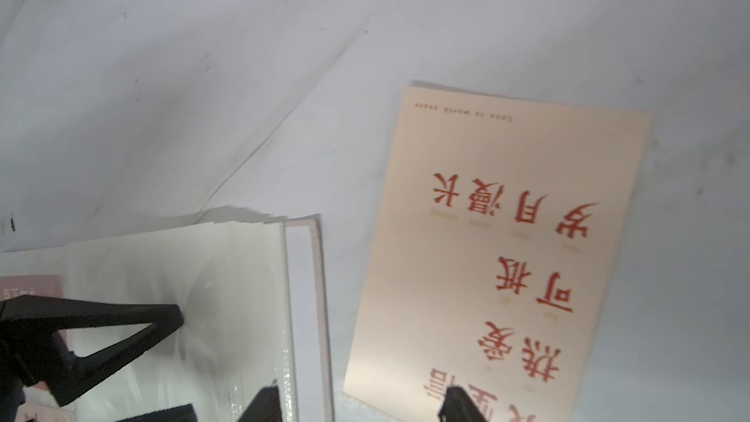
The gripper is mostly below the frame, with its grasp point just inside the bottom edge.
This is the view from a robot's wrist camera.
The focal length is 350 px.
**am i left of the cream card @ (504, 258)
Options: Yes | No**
Yes

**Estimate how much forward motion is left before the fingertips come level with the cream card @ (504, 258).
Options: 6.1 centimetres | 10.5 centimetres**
6.1 centimetres

